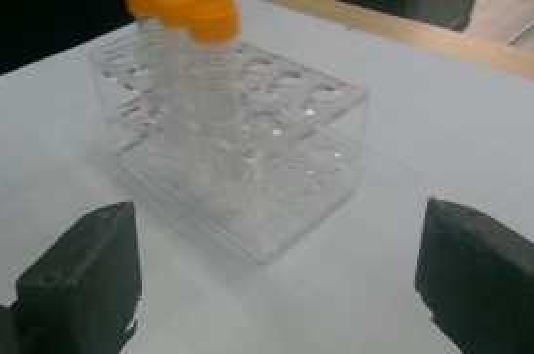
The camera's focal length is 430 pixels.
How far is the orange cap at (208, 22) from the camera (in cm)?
17.0
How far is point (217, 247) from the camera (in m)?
0.244
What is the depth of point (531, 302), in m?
0.071
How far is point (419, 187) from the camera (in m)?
0.268
